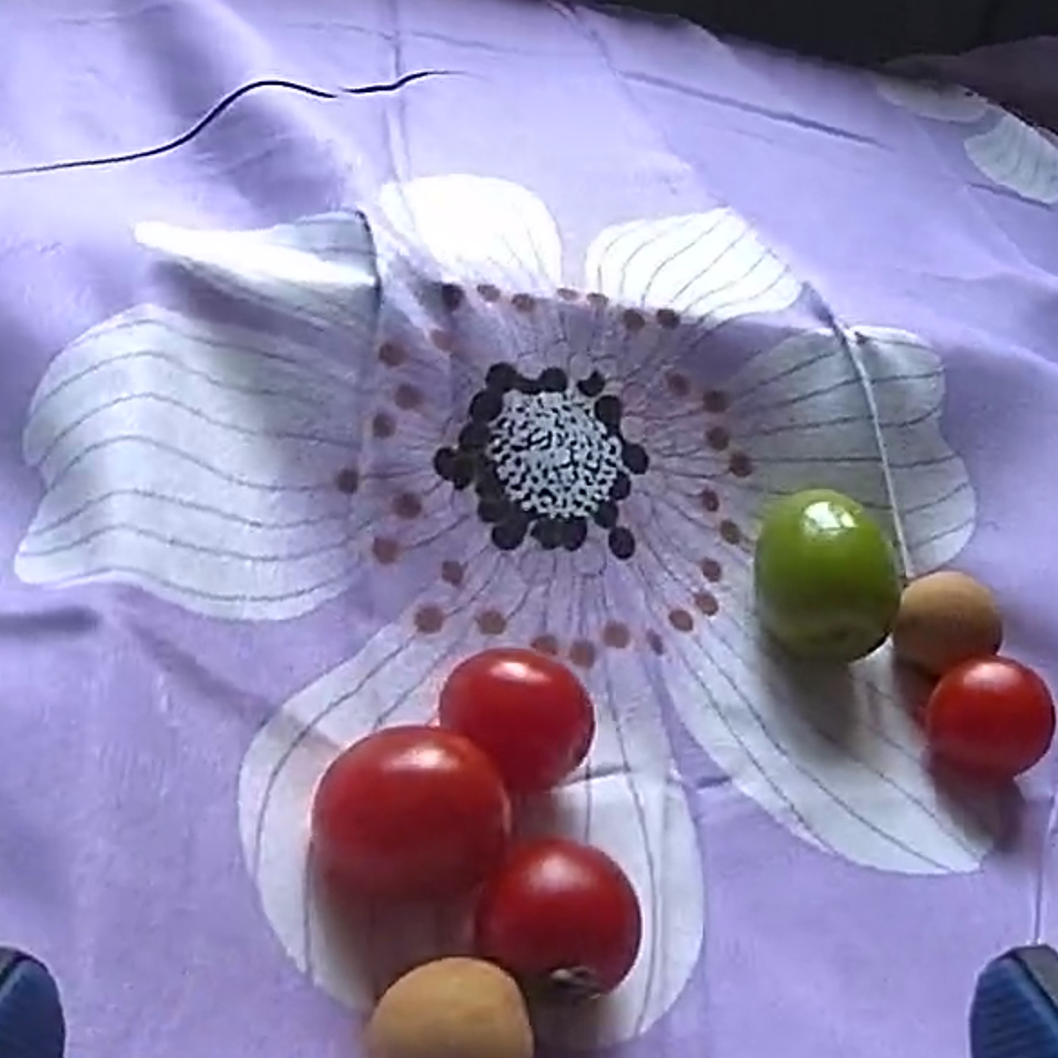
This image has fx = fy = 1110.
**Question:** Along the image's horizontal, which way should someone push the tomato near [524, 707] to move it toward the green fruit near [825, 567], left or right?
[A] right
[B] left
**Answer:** A

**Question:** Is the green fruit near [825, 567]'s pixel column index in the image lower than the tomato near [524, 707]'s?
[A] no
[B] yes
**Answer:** A

